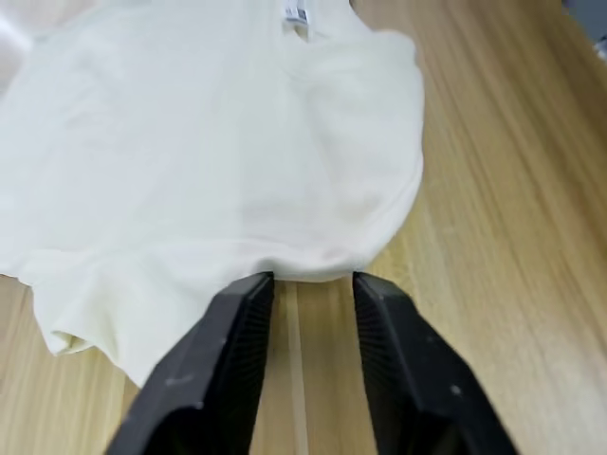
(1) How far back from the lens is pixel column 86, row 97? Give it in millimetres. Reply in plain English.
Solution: Estimated at 225 mm.
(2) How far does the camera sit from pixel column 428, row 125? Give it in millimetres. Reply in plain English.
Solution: 132 mm, roughly.
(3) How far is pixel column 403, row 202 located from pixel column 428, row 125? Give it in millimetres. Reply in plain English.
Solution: Straight line: 44 mm.
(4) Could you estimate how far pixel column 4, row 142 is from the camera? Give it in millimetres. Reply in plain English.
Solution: Estimated at 246 mm.
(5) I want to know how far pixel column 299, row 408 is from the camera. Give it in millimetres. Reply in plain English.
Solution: 108 mm.
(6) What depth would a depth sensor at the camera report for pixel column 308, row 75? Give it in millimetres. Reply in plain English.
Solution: Roughly 147 mm from the viewpoint.
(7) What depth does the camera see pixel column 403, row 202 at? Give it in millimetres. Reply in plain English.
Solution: I'd estimate 116 mm.
